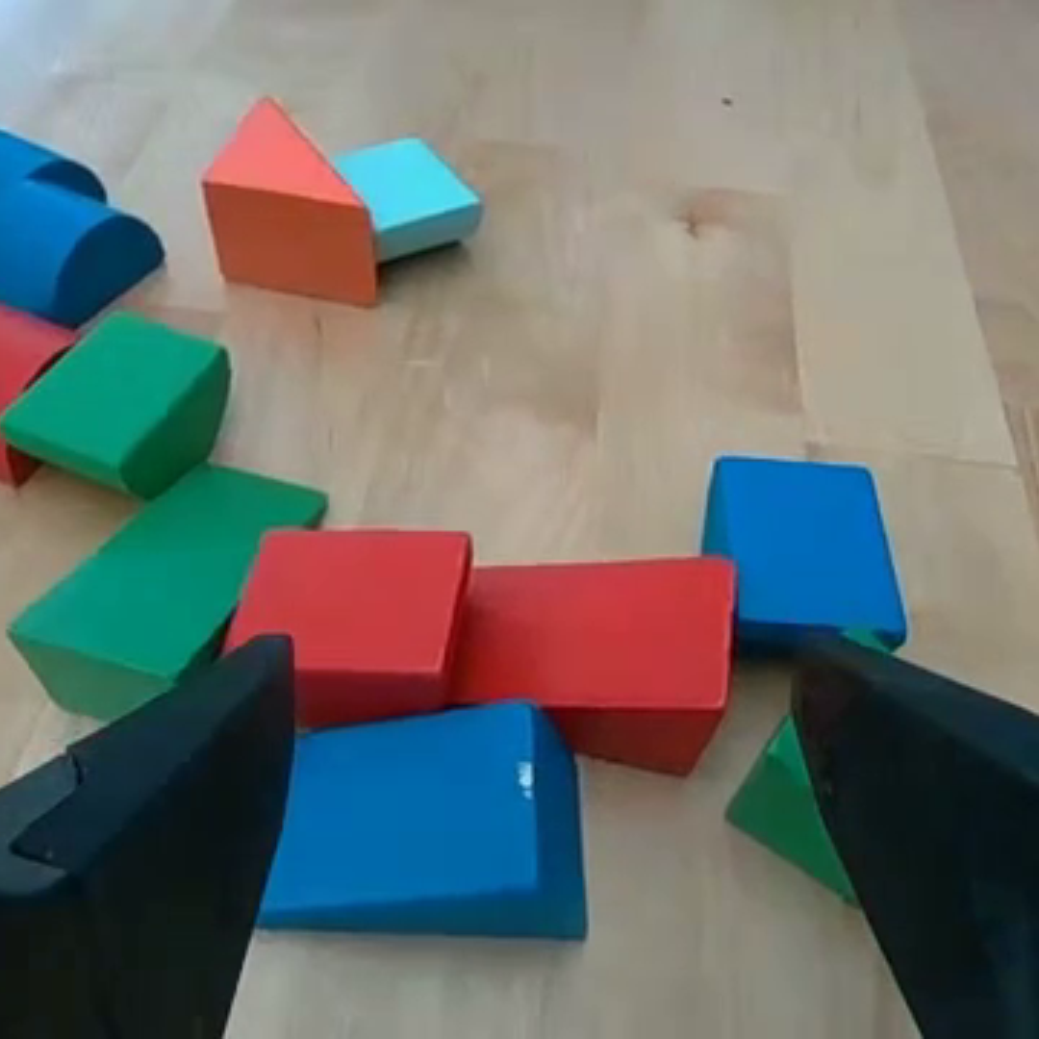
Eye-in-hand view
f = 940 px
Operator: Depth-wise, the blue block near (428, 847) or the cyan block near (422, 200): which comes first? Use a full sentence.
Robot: Between the blue block near (428, 847) and the cyan block near (422, 200), the one more in the foreground is the blue block.
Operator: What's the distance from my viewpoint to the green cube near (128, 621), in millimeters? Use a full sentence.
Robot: Looking through the camera, the green cube near (128, 621) is about 152mm away.
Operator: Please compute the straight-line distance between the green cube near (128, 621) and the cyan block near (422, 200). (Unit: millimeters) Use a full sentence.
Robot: Going straight from the green cube near (128, 621) to the cyan block near (422, 200) covers 133mm.
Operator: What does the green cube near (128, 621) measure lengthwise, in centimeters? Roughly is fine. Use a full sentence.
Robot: The estimated length of the green cube near (128, 621) is 6cm.
